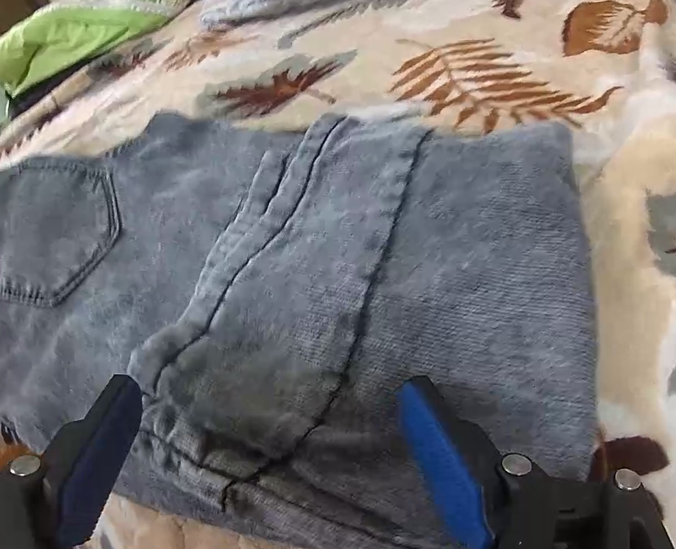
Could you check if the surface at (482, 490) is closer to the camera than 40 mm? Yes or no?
No.
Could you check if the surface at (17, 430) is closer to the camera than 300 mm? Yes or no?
Yes.
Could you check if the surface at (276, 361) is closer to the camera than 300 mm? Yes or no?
Yes.
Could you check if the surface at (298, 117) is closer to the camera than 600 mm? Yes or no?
Yes.
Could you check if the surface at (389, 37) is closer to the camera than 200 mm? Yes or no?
No.
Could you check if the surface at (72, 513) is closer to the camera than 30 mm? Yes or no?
No.
